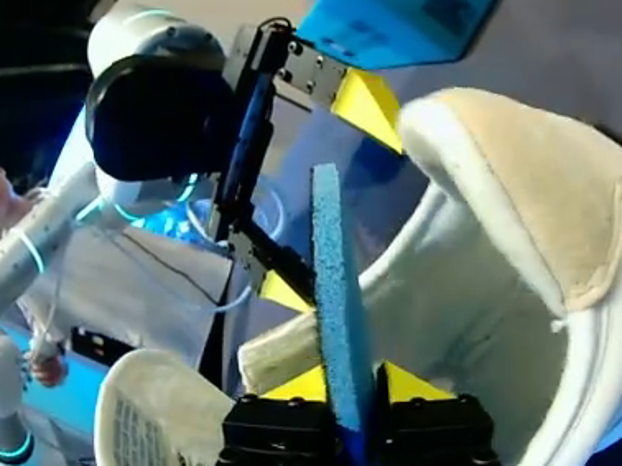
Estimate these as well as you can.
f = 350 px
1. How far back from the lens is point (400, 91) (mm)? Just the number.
383
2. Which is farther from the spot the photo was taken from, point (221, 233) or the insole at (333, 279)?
point (221, 233)
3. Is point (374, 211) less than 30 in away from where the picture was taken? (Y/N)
Y
